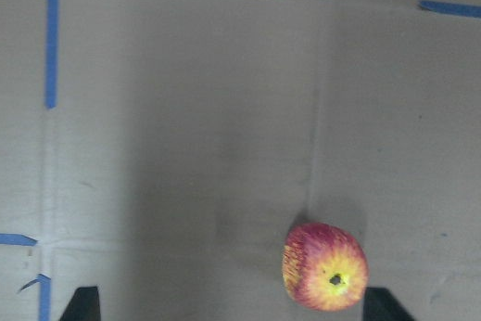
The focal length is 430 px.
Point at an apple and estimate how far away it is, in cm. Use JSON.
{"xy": [325, 264], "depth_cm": 34.4}
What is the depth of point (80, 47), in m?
0.374
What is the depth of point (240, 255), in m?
0.400
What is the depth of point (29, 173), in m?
0.381
